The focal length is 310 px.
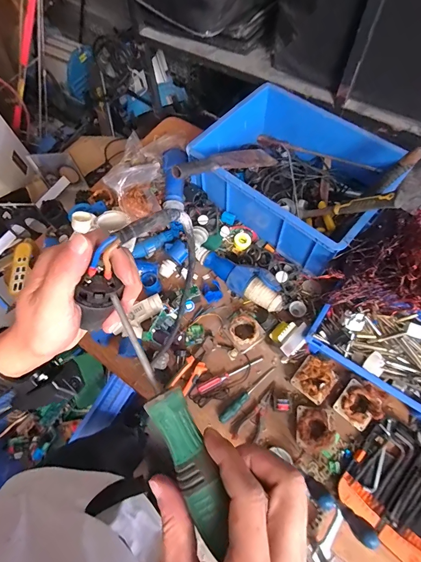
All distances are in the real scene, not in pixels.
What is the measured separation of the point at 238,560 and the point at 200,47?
49.87 inches

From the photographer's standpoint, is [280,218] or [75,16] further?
[75,16]

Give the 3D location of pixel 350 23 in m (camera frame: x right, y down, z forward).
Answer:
(0.342, -0.626, 0.762)

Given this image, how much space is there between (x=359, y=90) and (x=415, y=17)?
0.18 metres

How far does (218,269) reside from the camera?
824mm

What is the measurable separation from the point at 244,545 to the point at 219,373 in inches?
24.59

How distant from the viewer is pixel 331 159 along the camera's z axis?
3.084ft

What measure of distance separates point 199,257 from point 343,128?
0.56 meters

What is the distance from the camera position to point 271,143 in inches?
41.21

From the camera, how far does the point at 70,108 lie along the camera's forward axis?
208.3 cm

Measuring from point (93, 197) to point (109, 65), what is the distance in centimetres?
109.9

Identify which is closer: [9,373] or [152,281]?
[9,373]

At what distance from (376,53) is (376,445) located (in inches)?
36.35

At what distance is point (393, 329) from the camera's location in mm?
703

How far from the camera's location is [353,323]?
708mm

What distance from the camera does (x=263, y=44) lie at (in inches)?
40.49

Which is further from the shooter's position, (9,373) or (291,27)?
(291,27)

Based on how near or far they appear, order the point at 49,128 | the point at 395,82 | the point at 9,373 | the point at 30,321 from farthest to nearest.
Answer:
1. the point at 49,128
2. the point at 395,82
3. the point at 9,373
4. the point at 30,321

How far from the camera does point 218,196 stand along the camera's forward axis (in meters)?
0.91

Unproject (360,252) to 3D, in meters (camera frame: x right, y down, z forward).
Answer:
(0.327, -0.062, 0.683)

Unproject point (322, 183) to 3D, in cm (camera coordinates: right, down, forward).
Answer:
(32.3, -28.2, 90.5)

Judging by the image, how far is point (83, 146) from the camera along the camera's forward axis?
1.48m

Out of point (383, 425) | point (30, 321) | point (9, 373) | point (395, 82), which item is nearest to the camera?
point (30, 321)
